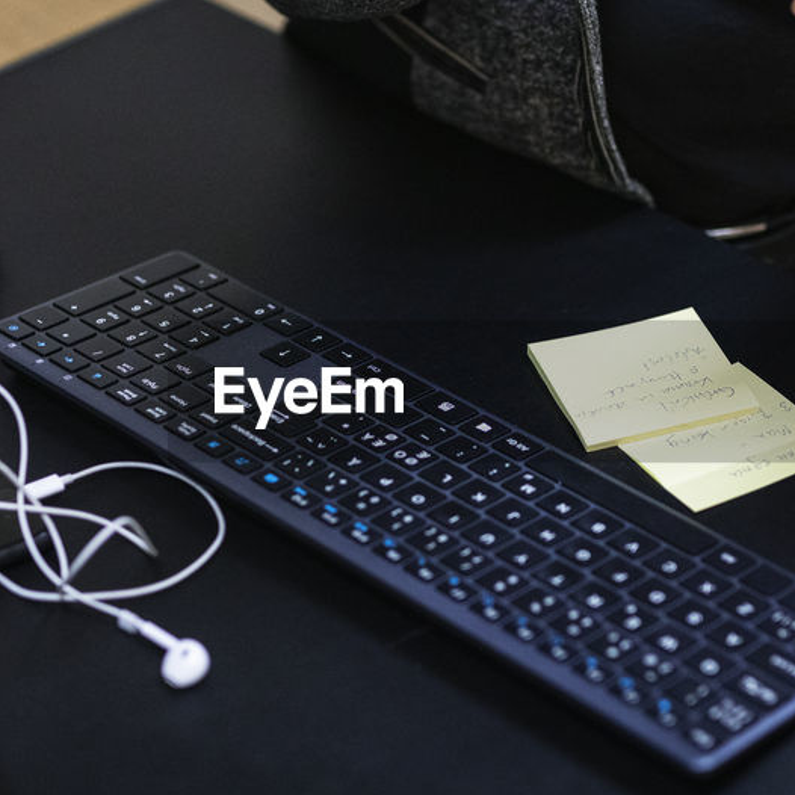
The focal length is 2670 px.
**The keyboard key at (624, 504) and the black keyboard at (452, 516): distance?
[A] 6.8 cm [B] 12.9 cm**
[A] 6.8 cm

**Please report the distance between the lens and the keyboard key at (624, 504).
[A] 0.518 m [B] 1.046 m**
[B] 1.046 m

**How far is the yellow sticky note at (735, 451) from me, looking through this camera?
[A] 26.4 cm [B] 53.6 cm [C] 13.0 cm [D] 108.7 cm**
[D] 108.7 cm

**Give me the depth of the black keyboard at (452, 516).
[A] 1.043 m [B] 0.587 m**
[A] 1.043 m

